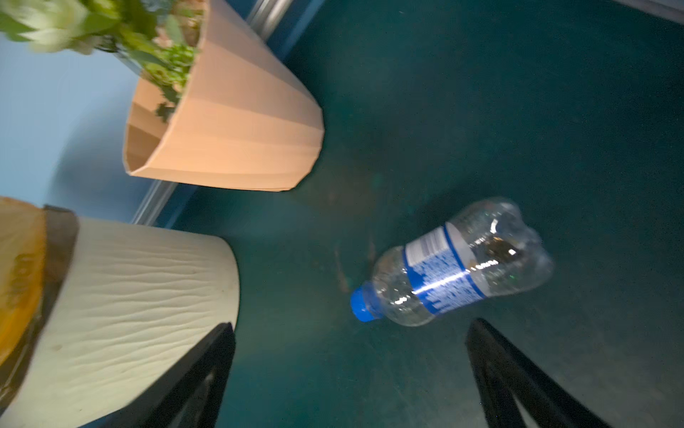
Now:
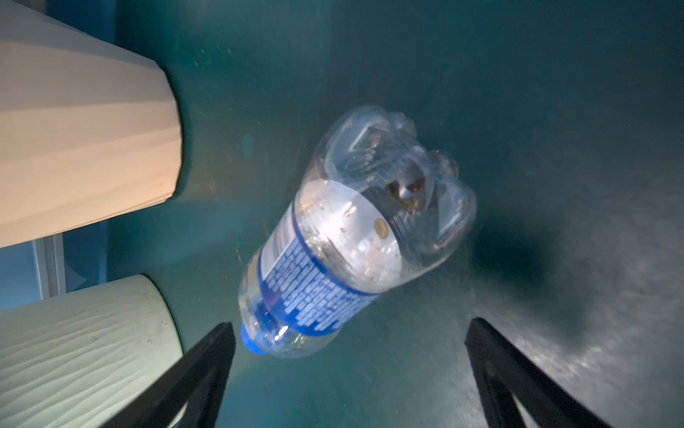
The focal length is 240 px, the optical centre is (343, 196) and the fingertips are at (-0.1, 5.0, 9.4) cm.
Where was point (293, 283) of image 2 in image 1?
[437, 272]
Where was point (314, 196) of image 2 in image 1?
[468, 232]
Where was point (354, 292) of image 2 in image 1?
[475, 289]
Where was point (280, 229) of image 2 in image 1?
[430, 240]
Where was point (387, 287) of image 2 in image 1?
[493, 294]
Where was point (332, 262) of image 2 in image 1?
[471, 268]
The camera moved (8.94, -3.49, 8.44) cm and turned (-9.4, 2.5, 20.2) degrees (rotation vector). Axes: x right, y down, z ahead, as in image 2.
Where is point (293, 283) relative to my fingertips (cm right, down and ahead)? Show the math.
Same point in image 1: (437, 272)
Lens distortion: small
With the camera's turn undone = (437, 272) rotated by (9.4, -2.5, -20.2) degrees = (436, 197)
Shift in x = 436 - 293 = 143 px
Pixels from centre = 436 - 343 = 93 px
Depth = (focal length * move right - pixels from centre * move ahead) / shift = (240 * 8.94 - 93 * 8.44) / 143 = (2145.6 - 784.92) / 143 = 1360.68 / 143 = 9.5 cm
Right of the camera ≈ -2.0 cm
Down from the camera ≈ 3.2 cm
From the fingertips = (right, down, depth) - fingertips = (-2.0, 3.2, 9.5) - (-0.1, 5.0, 9.4) = (-1.9, -1.8, 0.1) cm
Between the fingers? maybe
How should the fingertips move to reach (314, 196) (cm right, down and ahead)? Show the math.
Same point in image 1: (468, 232)
Lens distortion: small
With the camera's turn undone = (468, 232) rotated by (9.4, -2.5, -20.2) degrees = (453, 150)
Shift in x = 453 - 314 = 139 px
Pixels from centre = 453 - 343 = 110 px
Depth = (focal length * move right - pixels from centre * move ahead) / shift = (240 * 8.94 - 110 * 8.44) / 139 = (2145.6 - 928.4) / 139 = 1217.2 / 139 = 8.8 cm
Right of the camera = (x - centre x) * depth / focal length = (314 - 343) * 8.8 / 240 = -1.1 cm
Down from the camera = (y - centre y) * depth / focal length = (196 - 196) * 8.8 / 240 = 0.0 cm
From the fingertips = (right, down, depth) - fingertips = (-1.1, 0.0, 8.8) - (-0.1, 5.0, 9.4) = (-1.0, -5.0, -0.6) cm
Between the fingers? no
